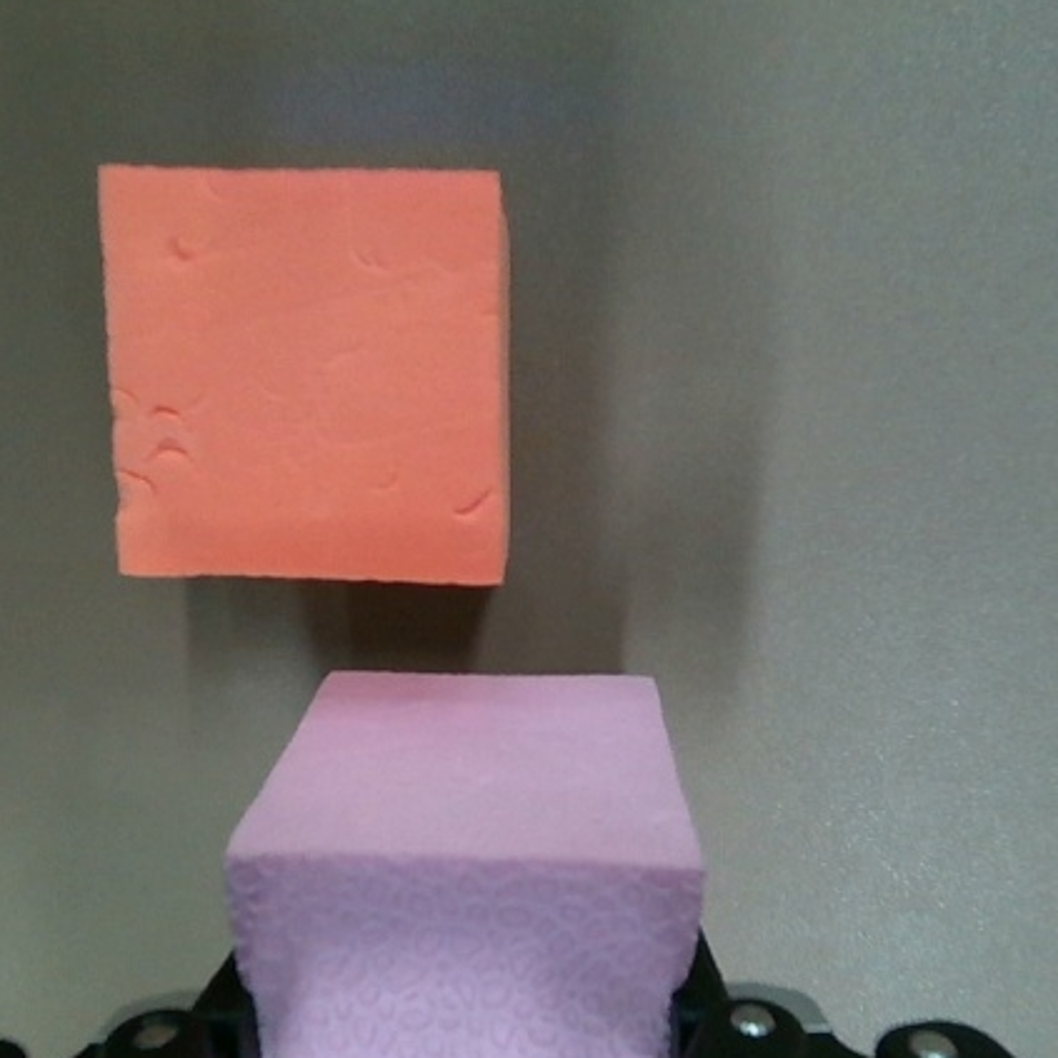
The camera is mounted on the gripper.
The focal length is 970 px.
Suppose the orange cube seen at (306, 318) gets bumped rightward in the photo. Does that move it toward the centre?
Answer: yes
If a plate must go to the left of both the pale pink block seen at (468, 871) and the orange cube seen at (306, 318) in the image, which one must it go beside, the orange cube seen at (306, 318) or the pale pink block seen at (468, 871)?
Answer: the orange cube
